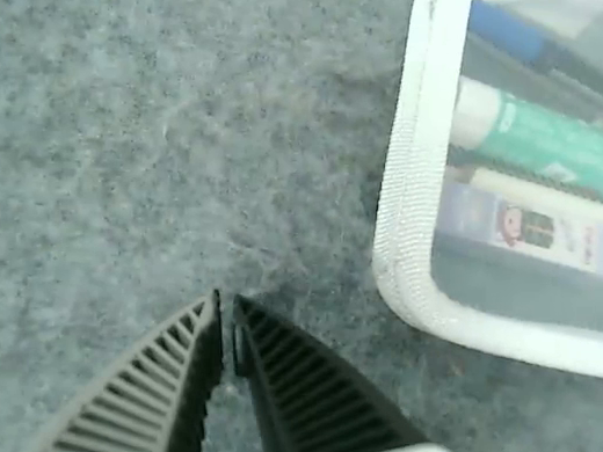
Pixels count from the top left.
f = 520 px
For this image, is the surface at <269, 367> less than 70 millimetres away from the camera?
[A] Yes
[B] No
B

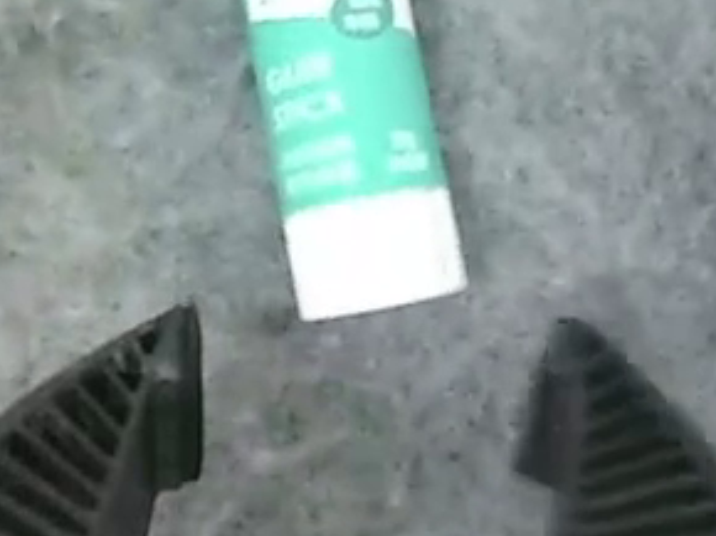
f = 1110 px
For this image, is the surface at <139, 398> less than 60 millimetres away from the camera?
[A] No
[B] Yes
A

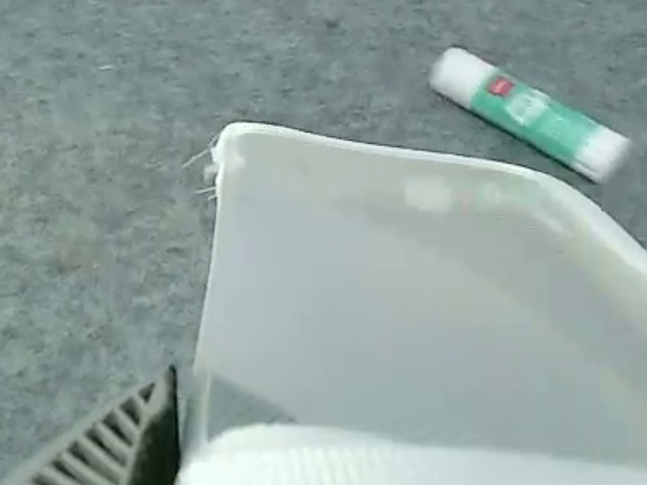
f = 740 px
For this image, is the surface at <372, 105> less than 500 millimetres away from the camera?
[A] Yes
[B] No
A

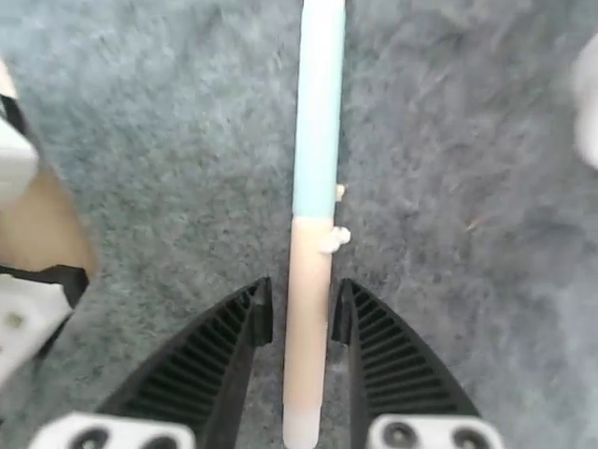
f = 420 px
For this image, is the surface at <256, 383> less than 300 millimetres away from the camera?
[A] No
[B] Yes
B

